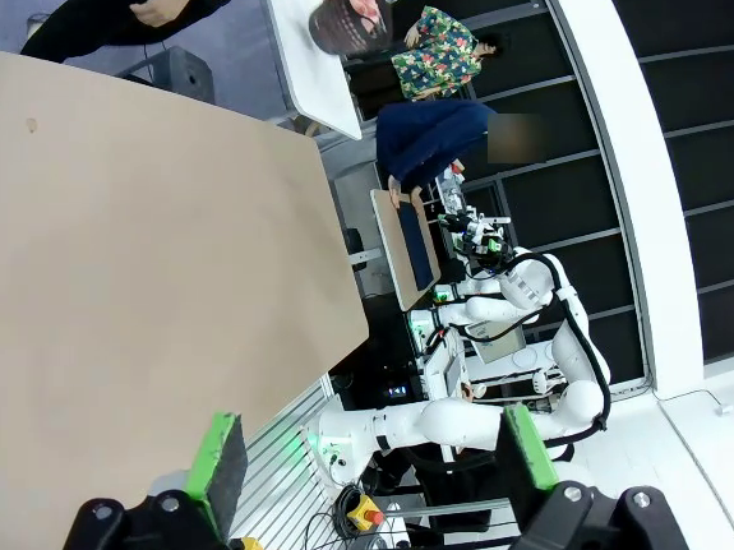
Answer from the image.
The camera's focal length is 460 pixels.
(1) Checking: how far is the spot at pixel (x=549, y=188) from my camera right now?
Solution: 468.2 centimeters
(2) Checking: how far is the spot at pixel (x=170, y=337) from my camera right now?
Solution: 59.9 centimeters
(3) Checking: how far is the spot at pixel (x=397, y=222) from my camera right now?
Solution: 236.6 centimeters
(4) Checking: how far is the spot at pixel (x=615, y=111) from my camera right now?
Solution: 401.5 centimeters
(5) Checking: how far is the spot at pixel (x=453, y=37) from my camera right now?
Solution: 304.0 centimeters
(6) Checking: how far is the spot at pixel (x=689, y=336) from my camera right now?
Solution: 404.0 centimeters
